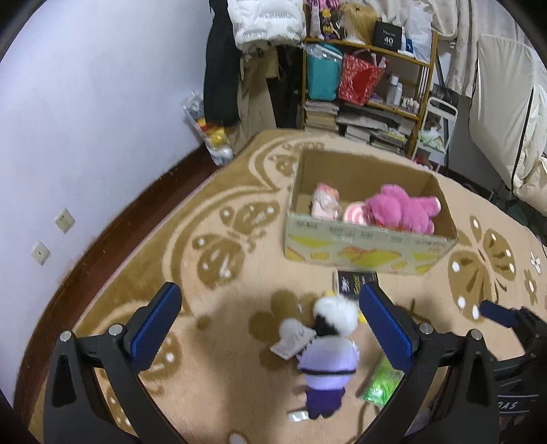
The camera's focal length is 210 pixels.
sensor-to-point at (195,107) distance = 0.965 m.
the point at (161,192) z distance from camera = 1.118 m.
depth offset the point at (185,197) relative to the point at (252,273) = 0.842 m.
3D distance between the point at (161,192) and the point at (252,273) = 1.048 m.
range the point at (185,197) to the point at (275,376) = 1.117 m.
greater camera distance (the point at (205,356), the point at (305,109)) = The point at (305,109).
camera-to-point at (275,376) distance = 0.208 m.
